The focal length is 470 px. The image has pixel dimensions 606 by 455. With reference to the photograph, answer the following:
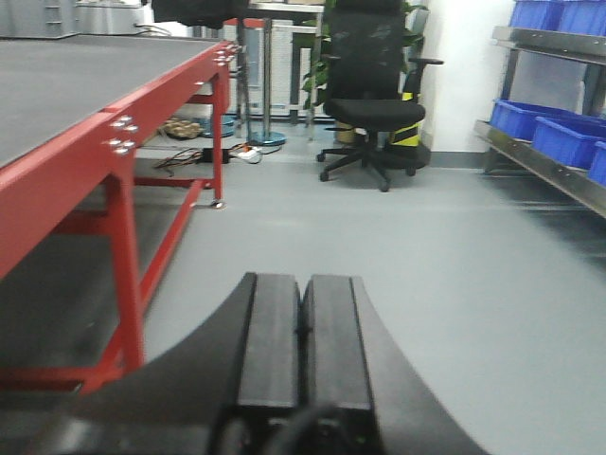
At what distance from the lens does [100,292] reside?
1.67m

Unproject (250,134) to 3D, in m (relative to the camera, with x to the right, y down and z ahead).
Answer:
(-0.314, -0.515, 3.411)

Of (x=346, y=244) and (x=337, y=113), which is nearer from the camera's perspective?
(x=346, y=244)

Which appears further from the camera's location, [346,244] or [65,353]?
[346,244]

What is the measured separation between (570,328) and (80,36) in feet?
7.87

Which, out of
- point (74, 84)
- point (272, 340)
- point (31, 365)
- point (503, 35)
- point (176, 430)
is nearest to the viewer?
point (176, 430)

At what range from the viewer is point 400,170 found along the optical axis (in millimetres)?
3053

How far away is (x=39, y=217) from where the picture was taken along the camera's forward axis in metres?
0.54

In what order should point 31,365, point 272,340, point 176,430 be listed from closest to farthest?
1. point 176,430
2. point 272,340
3. point 31,365

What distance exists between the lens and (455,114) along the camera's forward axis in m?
2.99

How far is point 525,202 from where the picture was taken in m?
2.60

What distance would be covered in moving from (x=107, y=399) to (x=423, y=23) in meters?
3.62

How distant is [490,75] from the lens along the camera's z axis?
9.486 feet

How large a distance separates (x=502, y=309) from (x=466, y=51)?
178.4 cm

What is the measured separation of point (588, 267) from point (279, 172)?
168.6 cm

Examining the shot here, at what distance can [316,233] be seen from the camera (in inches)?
84.71

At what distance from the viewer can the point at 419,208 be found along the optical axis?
2472 mm

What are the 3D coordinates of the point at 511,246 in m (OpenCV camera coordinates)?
(0.977, 0.190, 2.114)

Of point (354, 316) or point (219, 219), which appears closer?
point (354, 316)

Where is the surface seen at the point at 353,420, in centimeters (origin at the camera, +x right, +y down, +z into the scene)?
(1.0, 3.5, 7.7)

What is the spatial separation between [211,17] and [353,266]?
141.0cm

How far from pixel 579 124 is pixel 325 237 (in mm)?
1371

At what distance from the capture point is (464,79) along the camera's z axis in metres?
2.91
